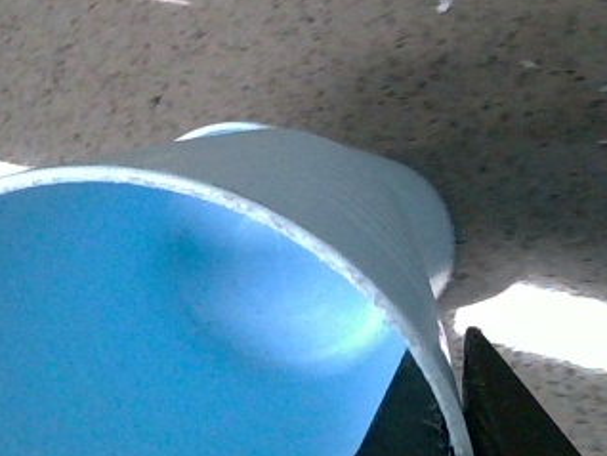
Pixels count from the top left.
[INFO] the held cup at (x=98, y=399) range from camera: 0.148m.
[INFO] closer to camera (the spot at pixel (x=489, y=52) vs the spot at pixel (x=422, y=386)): The spot at pixel (x=422, y=386).
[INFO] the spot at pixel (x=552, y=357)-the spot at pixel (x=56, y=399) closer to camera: The spot at pixel (x=56, y=399).
